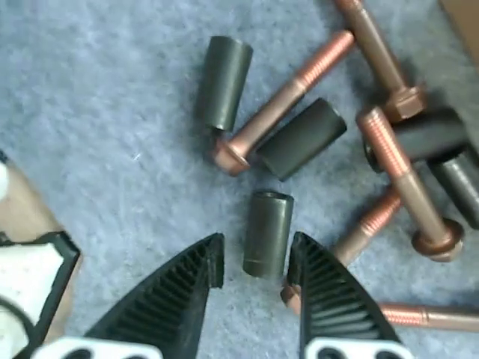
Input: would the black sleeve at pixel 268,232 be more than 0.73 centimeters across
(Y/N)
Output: Y
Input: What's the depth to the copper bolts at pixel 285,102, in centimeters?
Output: 13.6 centimeters
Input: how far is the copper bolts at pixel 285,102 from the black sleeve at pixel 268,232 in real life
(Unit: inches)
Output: 2.1 inches
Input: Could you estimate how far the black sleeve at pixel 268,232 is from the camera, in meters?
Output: 0.138 meters
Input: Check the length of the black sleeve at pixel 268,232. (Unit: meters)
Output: 0.036 meters
